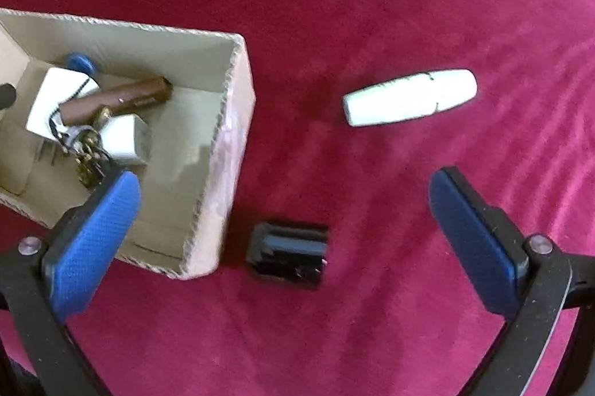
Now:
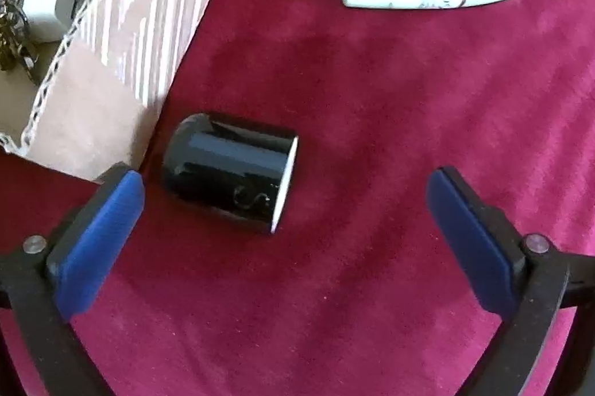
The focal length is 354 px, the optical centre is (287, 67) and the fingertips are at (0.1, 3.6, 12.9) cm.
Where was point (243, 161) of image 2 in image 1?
[300, 250]
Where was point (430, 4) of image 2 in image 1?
[410, 116]
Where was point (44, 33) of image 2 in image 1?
[125, 164]
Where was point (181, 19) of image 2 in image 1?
[238, 157]
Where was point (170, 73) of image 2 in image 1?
[233, 192]
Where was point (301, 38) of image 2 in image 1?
[320, 154]
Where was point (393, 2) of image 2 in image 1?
[383, 120]
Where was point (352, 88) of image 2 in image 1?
[360, 186]
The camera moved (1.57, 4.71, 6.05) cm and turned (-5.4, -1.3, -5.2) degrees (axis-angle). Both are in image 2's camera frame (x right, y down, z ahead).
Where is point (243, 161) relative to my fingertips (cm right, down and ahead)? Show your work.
Match in image 1: (300, 250)
Lens distortion: significant, but it mostly cancels in the depth
Corrected for the turn = (300, 250) rotated by (5.4, 1.3, 5.2) degrees = (293, 210)
Shift in x = 293 - 243 = 50 px
Pixels from centre = 293 - 287 = 6 px
Depth = (focal length * move right - pixels from centre * move ahead) / shift = (354 * 1.57 - 6 * 6.05) / 50 = (555.78 - 36.3) / 50 = 519.48 / 50 = 10.4 cm
Right of the camera = (x - centre x) * depth / focal length = (243 - 287) * 10.4 / 354 = -1.3 cm
Down from the camera = (y - centre y) * depth / focal length = (161 - 67) * 10.4 / 354 = 2.8 cm
Offset = (right, down, depth) - fingertips = (-1.3, 2.8, 10.4) - (0.1, 3.6, 12.9) = (-1.4, -0.8, -2.5) cm
Between the fingers? maybe
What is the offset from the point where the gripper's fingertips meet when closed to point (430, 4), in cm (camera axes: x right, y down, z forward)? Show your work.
Match in image 1: (410, 116)
Lens distortion: too large to triangulate
Depth: about 14.8 cm
Right of the camera: about 6.4 cm
Down from the camera: about -2.8 cm
Offset = (right, down, depth) - fingertips = (6.4, -2.8, 14.8) - (0.1, 3.6, 12.9) = (6.3, -6.4, 1.9) cm
Between the fingers? no
